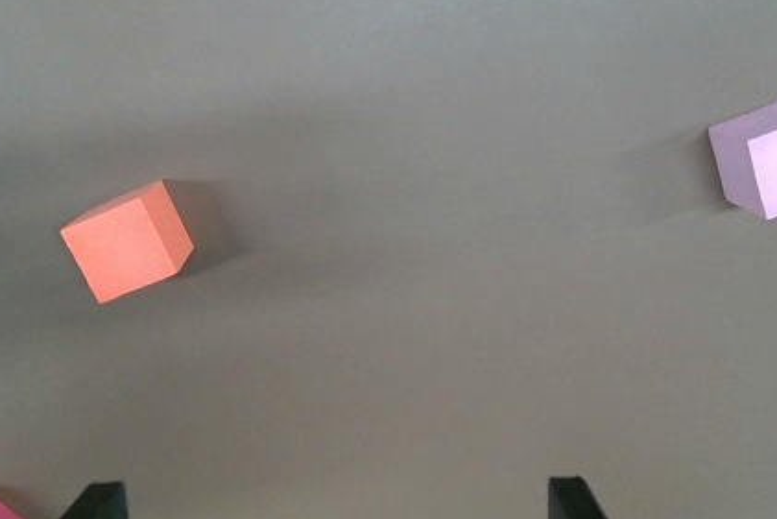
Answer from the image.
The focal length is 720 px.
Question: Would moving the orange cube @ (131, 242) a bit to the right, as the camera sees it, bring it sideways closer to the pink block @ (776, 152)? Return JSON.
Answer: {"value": "yes"}

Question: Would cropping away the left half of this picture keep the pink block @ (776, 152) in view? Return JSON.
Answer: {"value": "yes"}

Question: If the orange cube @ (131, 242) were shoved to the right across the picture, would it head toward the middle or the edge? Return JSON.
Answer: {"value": "the middle"}

